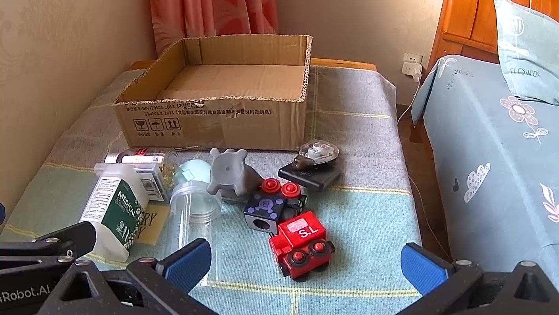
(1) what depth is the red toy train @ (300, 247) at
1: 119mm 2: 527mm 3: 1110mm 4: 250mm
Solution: 4: 250mm
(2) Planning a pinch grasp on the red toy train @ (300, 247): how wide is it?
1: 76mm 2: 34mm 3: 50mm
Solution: 3: 50mm
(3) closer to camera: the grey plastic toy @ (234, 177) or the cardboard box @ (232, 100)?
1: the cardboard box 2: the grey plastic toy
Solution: 2: the grey plastic toy
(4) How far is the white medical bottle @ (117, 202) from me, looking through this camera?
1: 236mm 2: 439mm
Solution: 1: 236mm
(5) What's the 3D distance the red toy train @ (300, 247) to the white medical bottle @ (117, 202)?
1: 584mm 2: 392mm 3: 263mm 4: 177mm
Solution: 4: 177mm
